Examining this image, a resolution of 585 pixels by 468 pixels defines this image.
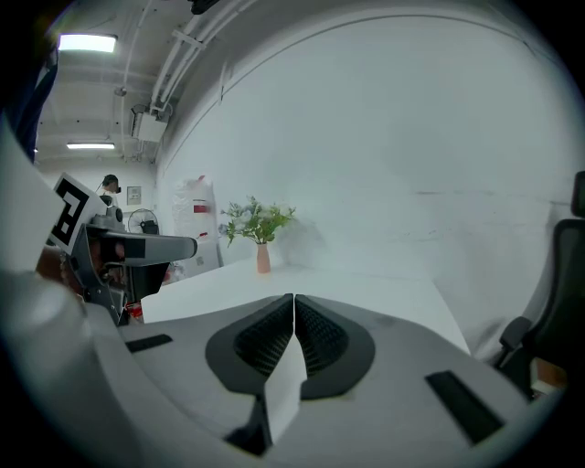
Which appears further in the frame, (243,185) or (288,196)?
(243,185)

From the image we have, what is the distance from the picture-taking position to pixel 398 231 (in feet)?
1.363

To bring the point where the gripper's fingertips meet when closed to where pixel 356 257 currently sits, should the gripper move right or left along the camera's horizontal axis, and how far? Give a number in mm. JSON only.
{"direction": "right", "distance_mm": 248}

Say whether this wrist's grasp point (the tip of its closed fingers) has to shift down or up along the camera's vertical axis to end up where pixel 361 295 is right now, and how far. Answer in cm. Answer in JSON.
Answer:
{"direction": "down", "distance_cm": 14.7}

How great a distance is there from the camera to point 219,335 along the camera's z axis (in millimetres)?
52

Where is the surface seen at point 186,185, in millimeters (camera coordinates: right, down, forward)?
(-836, -349, 887)

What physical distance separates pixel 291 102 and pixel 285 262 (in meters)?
0.838

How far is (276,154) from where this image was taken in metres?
0.648

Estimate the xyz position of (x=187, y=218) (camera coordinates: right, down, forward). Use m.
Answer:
(-0.819, -0.092, 0.905)

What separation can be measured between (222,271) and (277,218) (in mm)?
386

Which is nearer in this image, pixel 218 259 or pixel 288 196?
pixel 288 196

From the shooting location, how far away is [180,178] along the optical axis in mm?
1586

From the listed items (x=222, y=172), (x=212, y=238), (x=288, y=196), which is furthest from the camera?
(x=212, y=238)

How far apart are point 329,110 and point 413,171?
0.423 metres

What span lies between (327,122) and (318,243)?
0.524 meters

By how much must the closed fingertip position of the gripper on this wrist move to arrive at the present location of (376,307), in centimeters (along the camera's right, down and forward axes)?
(22.5, 15.5, 20.2)

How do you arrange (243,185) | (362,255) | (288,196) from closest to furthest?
(362,255)
(288,196)
(243,185)

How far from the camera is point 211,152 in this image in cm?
101.2

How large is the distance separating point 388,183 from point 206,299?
727 mm

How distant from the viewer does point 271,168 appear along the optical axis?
2.224ft

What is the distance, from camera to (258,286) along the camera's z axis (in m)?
0.473

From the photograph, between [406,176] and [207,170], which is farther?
[207,170]

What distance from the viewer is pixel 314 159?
54.7cm

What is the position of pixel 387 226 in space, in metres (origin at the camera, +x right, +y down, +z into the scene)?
(0.327, -0.013, 0.434)

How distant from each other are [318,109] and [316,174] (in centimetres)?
31.3

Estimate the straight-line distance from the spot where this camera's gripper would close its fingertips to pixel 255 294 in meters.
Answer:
0.369

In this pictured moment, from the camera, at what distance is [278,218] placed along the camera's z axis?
0.531 metres
